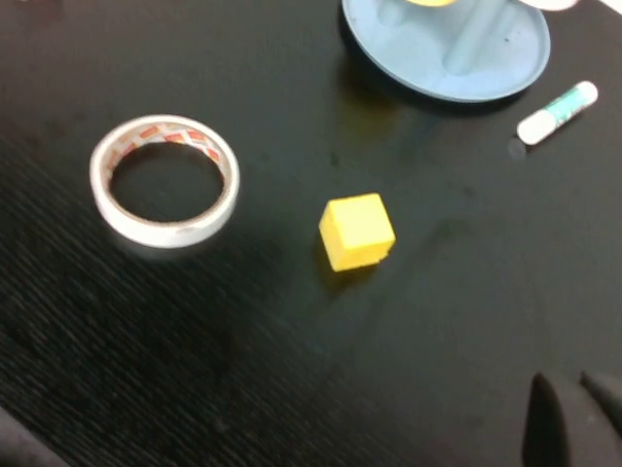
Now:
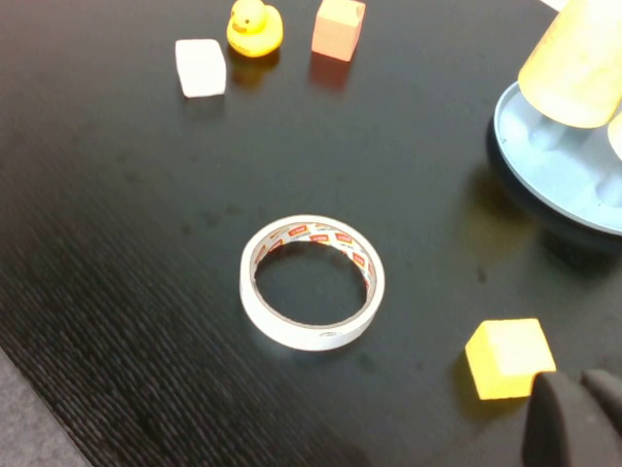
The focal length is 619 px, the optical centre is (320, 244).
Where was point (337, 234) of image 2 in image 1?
[189, 132]
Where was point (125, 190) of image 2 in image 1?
out of view
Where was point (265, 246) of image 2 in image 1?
[117, 151]
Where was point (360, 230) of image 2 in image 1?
[211, 126]
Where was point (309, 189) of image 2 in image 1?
[159, 87]
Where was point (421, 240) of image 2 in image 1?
[275, 129]
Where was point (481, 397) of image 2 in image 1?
[335, 269]
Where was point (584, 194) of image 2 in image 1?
[431, 66]
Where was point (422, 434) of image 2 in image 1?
[281, 308]
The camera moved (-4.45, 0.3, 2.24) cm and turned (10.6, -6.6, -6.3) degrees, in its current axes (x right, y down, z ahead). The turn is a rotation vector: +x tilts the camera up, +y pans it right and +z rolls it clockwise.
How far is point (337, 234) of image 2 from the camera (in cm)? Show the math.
Same point in image 1: (189, 132)
Lens distortion: small
With the camera's turn undone = (189, 132) rotated by (-10.6, 6.6, 6.3) degrees = (270, 239)
Shift in x = 270 - 337 = -67 px
Pixels from centre = 270 - 320 = -50 px
Depth = (focal length * move right - pixels from centre * move ahead) / shift = (619 * (-4.45) - (-50) * 2.24) / (-67) = (-2754.55 - (-112)) / (-67) = -2642.55 / (-67) = 39.4 cm
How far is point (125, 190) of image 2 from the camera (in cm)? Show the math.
Same point in image 1: out of view, so can't triangulate
Estimated depth ~ 40.4 cm
